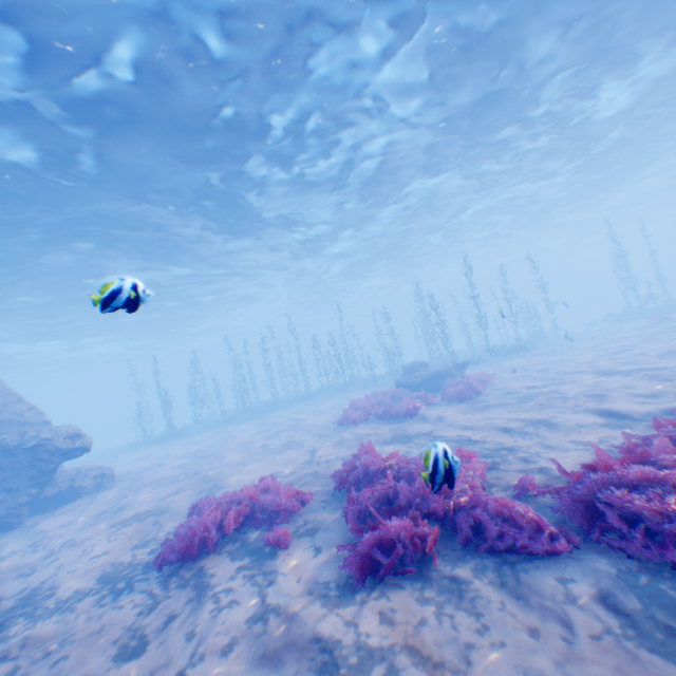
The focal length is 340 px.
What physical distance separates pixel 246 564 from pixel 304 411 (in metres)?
18.1

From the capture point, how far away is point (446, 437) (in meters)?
8.94

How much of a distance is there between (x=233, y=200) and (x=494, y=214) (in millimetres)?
25724

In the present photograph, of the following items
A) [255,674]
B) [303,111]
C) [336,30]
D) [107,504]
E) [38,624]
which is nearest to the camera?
[255,674]

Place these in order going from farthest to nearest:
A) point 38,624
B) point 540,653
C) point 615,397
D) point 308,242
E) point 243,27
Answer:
point 308,242
point 243,27
point 615,397
point 38,624
point 540,653

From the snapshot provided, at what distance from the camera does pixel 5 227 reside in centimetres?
1594

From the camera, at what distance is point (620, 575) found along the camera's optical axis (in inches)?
127

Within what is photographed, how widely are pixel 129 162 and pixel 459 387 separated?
53.4 ft

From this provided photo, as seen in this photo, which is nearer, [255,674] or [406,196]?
[255,674]

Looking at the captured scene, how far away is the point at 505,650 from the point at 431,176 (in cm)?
2349

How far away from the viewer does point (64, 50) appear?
920 centimetres

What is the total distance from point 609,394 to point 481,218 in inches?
1098

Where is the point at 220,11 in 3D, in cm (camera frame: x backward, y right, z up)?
(-923, -322, 893)

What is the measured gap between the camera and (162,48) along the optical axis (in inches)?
386

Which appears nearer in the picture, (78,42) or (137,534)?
(137,534)

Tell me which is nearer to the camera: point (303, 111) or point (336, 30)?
point (336, 30)

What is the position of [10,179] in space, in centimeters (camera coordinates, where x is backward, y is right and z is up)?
(-1312, -1274, 617)

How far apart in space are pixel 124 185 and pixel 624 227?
73.4 metres

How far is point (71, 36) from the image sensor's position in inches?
351

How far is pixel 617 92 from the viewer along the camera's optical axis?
17.8m

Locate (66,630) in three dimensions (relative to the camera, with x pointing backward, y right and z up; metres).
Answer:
(-4.70, -3.78, -4.06)

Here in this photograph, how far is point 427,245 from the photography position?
37.4m

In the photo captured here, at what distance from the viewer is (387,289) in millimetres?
58375
